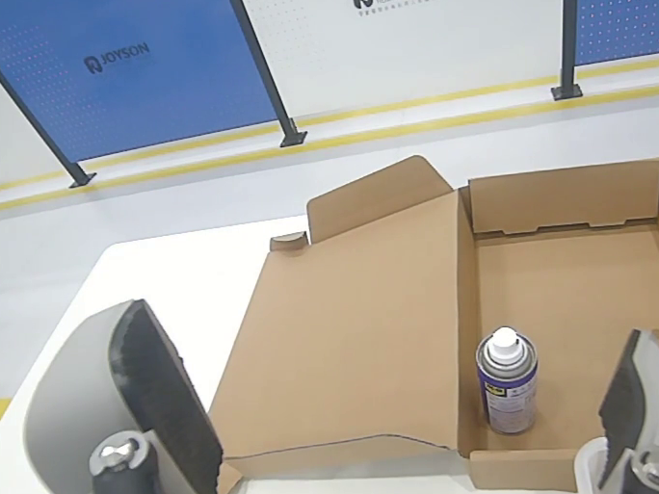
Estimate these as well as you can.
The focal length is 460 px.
### Exceeds 80 millimetres in width: the spray can at (506, 359)?
No

